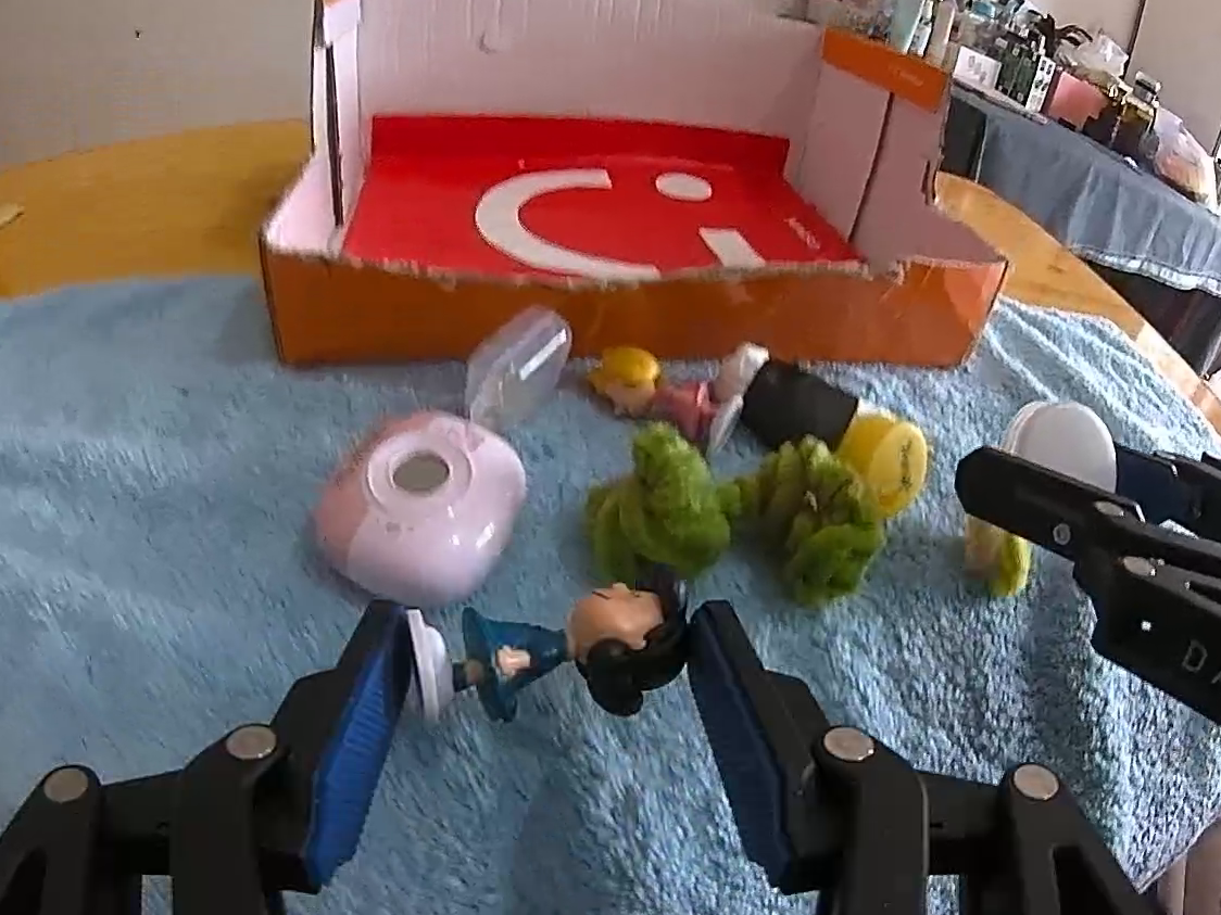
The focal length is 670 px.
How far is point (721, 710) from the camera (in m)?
0.096
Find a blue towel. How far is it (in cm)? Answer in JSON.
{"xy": [79, 568], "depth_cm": 14.8}
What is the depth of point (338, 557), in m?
0.147
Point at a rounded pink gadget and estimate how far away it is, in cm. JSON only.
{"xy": [417, 515], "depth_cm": 14.6}
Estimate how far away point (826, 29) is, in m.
0.319
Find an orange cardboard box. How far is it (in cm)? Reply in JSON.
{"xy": [858, 112], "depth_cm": 30.8}
